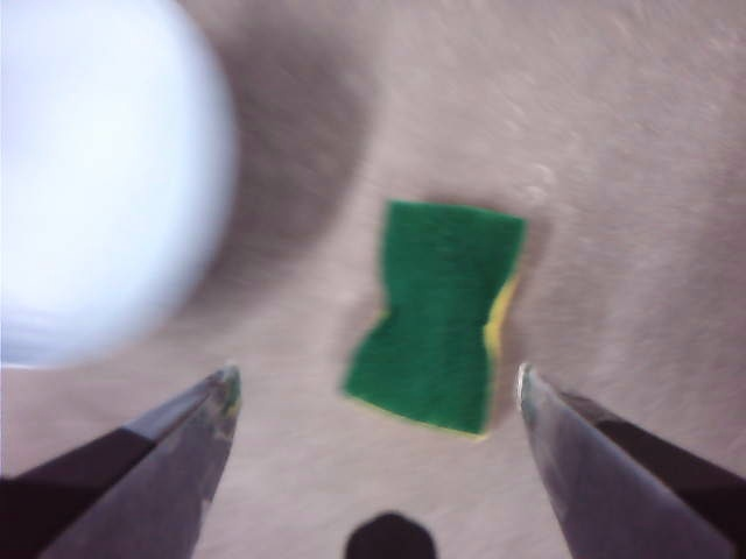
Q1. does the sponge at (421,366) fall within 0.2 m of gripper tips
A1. yes

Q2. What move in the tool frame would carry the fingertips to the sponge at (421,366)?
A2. 0.017 m right, 0.049 m down, 0.099 m forward

